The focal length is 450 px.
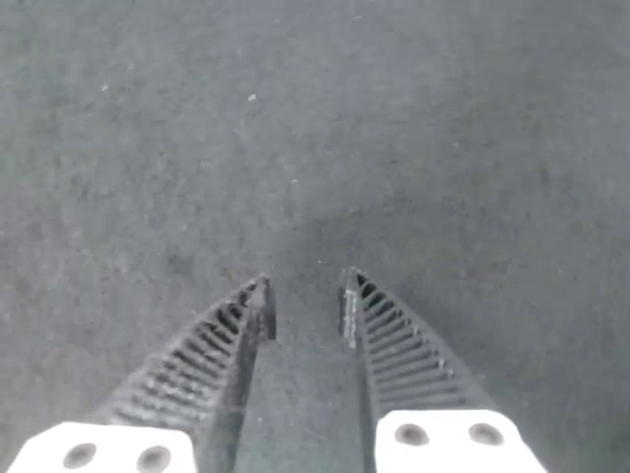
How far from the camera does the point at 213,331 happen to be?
0.331 feet

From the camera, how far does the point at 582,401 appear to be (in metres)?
0.147

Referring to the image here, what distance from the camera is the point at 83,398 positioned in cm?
14.6

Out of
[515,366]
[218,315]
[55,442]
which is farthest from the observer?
[515,366]

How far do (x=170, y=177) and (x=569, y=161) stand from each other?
133 millimetres

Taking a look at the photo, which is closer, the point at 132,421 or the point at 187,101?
the point at 132,421

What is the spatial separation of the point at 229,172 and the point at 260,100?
1.05 inches

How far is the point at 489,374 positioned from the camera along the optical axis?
14.7 cm

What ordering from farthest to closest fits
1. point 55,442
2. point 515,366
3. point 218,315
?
point 515,366
point 218,315
point 55,442

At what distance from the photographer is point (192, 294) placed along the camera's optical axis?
0.147 m

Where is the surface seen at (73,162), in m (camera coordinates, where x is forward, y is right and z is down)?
(0.149, -0.078, -0.022)

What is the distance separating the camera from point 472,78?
151 mm

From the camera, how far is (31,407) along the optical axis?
0.145 meters

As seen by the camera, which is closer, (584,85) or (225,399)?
(225,399)

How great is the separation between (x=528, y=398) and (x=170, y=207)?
133 millimetres

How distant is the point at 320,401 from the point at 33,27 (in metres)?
0.157

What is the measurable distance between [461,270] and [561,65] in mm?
77

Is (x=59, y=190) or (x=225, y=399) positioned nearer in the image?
(x=225, y=399)

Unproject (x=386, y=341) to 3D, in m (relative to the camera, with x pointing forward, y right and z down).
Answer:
(0.104, 0.018, 0.026)

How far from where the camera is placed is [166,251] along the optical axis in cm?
14.8

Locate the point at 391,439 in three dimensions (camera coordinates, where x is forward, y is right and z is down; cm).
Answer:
(7.7, 1.4, 3.6)

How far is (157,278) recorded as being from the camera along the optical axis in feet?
0.484

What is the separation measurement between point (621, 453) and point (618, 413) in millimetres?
14
